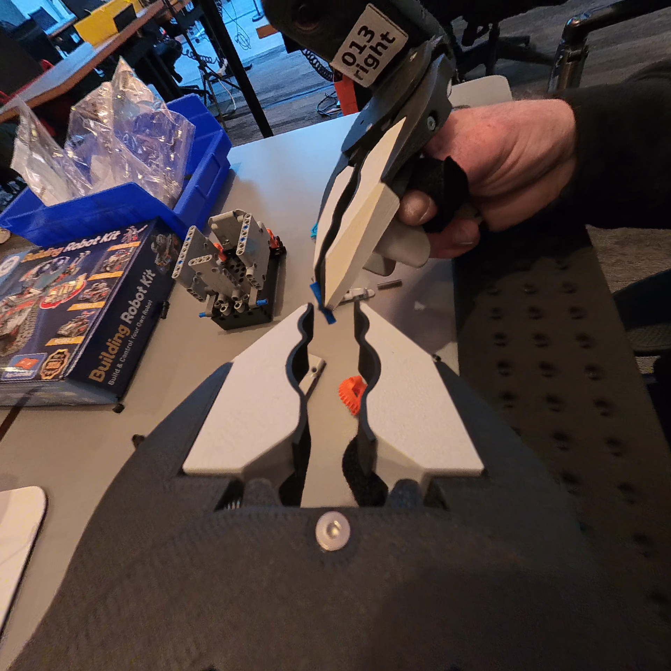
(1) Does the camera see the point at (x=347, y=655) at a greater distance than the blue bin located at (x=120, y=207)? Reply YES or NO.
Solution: NO
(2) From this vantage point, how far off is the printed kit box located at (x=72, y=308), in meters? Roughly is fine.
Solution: 0.31 meters
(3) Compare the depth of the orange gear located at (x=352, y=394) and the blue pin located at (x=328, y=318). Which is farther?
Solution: The orange gear
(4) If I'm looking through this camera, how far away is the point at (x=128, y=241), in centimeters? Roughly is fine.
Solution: 35 centimeters
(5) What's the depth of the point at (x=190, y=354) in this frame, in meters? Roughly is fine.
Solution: 0.31 meters
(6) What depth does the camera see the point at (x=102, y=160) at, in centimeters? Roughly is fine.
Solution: 39 centimeters
